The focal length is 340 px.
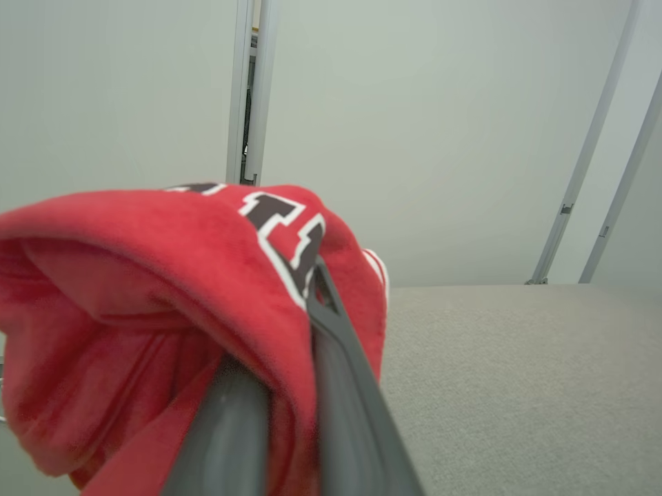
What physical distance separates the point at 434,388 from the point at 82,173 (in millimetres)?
678

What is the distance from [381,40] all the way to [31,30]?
0.65m

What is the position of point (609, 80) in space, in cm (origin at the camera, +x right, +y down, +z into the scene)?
(82.6, -50.0, 103.9)

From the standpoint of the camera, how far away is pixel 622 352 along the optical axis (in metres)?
0.51

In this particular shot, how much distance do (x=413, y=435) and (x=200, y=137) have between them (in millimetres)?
616

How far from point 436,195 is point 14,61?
3.088 feet

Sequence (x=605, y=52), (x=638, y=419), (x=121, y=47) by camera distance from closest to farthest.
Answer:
(x=638, y=419) → (x=121, y=47) → (x=605, y=52)

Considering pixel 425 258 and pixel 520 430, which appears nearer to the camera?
pixel 520 430

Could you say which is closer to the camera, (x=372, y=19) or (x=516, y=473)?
(x=516, y=473)

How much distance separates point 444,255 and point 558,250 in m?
0.50

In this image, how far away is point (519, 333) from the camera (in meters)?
0.52

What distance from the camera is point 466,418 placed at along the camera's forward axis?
1.118ft

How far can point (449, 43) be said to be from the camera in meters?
0.79

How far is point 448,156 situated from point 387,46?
0.32m

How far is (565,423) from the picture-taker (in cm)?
35.5

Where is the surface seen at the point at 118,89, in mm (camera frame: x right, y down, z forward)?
(-381, -285, 557)

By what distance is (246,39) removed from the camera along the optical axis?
0.62 metres

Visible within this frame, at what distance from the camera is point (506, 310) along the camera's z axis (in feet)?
1.95

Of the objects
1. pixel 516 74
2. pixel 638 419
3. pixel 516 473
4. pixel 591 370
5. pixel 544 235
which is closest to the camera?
pixel 516 473

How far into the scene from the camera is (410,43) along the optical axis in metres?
0.75

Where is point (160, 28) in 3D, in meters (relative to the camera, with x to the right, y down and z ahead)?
(-0.300, -0.388, 0.551)

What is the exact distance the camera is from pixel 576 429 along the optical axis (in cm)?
34.9

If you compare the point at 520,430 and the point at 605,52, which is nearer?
the point at 520,430
